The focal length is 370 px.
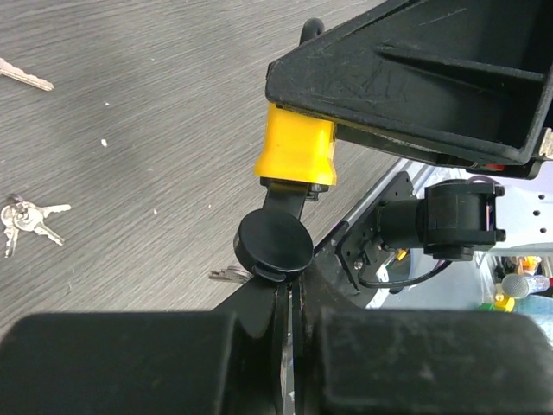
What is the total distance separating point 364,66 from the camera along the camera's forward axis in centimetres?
11.5

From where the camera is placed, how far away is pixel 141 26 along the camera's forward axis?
301mm

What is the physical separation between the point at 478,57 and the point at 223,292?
10.79 inches

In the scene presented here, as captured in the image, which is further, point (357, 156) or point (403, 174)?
point (403, 174)

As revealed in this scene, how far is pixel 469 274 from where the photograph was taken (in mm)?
697

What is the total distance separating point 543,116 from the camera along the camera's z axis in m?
0.101

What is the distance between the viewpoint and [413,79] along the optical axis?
0.114 meters

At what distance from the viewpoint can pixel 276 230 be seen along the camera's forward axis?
11.1 cm

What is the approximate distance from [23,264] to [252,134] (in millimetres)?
215

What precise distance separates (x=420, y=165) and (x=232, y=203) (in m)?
0.372

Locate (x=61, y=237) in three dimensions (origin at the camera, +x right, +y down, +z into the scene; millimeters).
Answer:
(-141, 20, 252)

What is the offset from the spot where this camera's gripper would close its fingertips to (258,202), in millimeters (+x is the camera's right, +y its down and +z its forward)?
(-21, -23, 218)

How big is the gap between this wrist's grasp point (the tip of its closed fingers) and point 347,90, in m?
0.067

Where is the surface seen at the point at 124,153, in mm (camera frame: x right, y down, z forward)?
(-113, -40, 284)

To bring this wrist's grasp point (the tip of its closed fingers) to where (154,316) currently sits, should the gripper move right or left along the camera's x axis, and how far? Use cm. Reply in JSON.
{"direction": "left", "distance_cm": 1.6}

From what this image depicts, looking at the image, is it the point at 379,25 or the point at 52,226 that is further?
the point at 52,226

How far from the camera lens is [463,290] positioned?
0.672 meters

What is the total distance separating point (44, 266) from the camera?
24.5 cm

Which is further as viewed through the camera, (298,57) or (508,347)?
(298,57)

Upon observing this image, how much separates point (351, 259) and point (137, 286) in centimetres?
25.0

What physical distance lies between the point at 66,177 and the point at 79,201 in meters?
0.017

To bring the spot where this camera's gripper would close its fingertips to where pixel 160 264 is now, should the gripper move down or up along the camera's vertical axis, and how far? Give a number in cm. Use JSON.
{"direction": "down", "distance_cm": 2.6}

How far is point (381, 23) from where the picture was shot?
0.372ft

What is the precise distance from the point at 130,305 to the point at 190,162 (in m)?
0.123

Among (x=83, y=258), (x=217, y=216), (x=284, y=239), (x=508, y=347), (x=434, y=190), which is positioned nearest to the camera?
(x=508, y=347)

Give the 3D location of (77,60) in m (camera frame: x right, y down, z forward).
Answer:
(-0.139, -0.103, 0.267)

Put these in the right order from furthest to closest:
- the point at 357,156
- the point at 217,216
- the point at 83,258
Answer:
the point at 357,156, the point at 217,216, the point at 83,258
